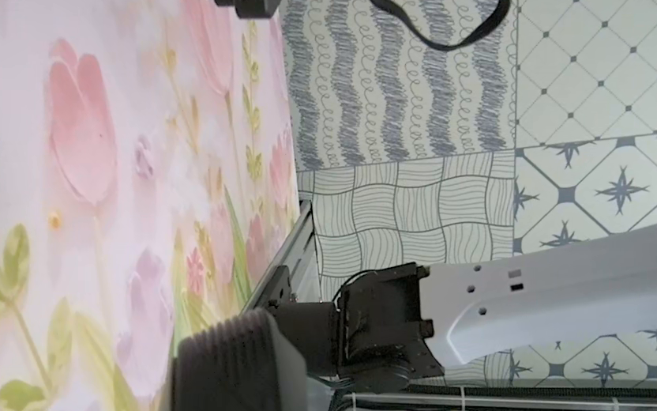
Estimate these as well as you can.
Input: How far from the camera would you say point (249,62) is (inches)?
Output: Approximately 20.2 inches
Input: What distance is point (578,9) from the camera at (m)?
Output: Approximately 0.695 metres
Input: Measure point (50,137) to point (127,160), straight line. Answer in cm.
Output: Approximately 6.3 centimetres
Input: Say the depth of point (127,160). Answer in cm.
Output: Approximately 26.7 centimetres
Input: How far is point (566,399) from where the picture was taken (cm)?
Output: Approximately 79.5 centimetres
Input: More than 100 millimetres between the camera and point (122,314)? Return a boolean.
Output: True
